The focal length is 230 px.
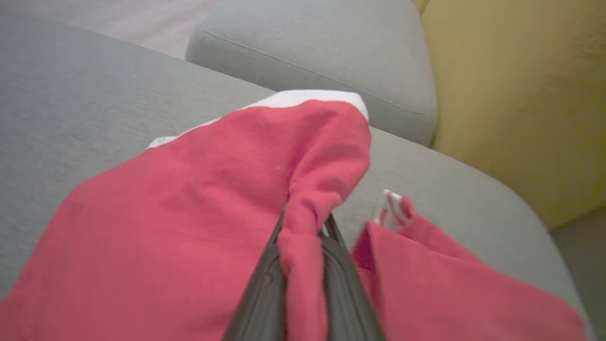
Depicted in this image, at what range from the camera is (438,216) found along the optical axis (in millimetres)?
236

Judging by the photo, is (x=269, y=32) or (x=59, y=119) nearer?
(x=59, y=119)

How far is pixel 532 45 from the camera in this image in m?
0.349

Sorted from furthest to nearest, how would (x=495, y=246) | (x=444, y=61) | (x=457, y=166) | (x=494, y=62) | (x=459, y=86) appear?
(x=444, y=61)
(x=459, y=86)
(x=494, y=62)
(x=457, y=166)
(x=495, y=246)

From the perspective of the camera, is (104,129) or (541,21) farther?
(541,21)

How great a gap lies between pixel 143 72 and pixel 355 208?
29.5 cm

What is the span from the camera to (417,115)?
1.497ft

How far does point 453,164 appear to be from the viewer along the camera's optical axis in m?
0.325

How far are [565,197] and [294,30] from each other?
61.3 cm

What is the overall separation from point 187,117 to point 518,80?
494 mm

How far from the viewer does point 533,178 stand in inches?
15.30

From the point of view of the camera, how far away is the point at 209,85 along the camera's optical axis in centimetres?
28.8

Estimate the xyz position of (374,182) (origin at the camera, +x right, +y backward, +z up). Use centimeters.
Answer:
(7.3, -24.1, 0.7)

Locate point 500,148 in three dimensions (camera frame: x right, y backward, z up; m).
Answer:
(0.337, -0.390, 0.070)

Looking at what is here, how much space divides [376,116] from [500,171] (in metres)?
0.239

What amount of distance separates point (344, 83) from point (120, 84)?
353 millimetres

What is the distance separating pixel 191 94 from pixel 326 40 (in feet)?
1.188

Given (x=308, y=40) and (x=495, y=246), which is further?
(x=308, y=40)

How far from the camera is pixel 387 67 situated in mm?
503

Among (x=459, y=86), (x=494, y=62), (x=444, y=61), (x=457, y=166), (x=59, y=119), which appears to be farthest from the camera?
(x=444, y=61)

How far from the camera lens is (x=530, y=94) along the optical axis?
34.1 centimetres

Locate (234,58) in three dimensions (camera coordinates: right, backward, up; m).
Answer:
(-0.134, -0.451, 0.255)

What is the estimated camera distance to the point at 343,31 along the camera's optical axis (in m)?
0.554
